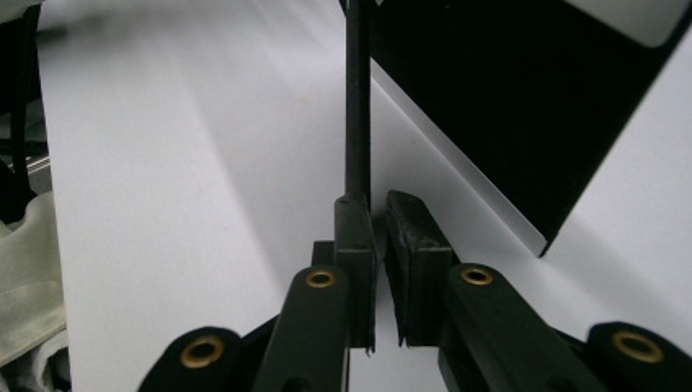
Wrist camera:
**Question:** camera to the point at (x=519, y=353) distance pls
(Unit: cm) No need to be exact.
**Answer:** About 5 cm.

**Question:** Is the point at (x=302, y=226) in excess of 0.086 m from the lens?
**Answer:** Yes.

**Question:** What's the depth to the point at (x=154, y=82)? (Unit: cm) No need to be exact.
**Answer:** About 26 cm.

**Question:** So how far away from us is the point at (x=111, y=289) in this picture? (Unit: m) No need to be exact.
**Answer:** About 0.18 m.

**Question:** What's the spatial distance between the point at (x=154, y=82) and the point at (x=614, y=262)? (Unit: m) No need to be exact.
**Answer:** About 0.31 m.

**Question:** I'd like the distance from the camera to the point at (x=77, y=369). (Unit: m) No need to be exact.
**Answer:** About 0.17 m.

